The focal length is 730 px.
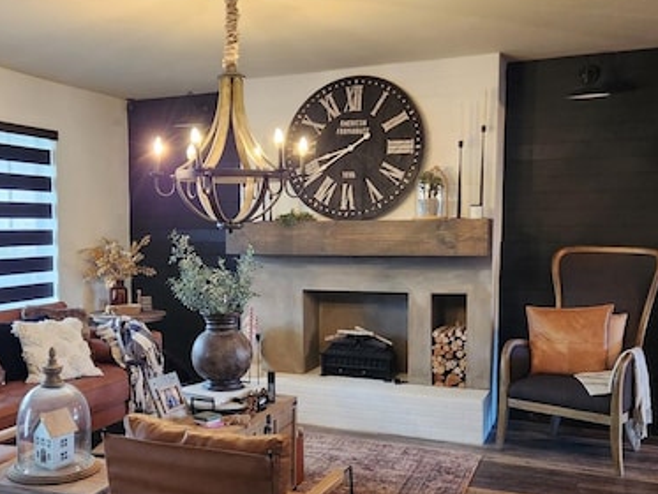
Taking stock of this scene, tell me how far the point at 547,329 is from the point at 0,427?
3.41 m

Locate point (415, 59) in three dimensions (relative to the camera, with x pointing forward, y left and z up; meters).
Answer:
(5.18, -0.58, 1.28)

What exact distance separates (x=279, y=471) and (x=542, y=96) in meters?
4.08

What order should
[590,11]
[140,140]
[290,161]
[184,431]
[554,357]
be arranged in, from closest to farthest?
1. [184,431]
2. [290,161]
3. [590,11]
4. [554,357]
5. [140,140]

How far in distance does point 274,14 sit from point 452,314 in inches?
104

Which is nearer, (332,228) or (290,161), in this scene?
(290,161)

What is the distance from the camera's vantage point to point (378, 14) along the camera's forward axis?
4.02 m

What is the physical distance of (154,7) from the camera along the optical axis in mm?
3692

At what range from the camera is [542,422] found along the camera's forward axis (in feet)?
17.6

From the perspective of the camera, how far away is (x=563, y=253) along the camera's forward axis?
16.9ft

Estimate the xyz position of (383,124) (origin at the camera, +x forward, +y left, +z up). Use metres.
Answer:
(5.34, -0.38, 0.87)

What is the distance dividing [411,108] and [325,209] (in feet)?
3.06

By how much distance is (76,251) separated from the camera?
5.64 meters

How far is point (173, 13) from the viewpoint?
3.80 metres

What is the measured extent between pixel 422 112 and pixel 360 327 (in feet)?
5.50

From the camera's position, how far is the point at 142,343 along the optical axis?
4.52 m

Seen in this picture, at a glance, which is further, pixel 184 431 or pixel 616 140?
pixel 616 140

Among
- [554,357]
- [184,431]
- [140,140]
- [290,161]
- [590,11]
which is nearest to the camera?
[184,431]

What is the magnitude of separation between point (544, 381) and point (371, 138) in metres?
2.04

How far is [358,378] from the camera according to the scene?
5.29 meters

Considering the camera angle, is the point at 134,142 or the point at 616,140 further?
the point at 134,142

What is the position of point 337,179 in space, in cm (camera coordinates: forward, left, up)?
(544, -5, 50)

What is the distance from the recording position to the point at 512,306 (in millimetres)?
5467
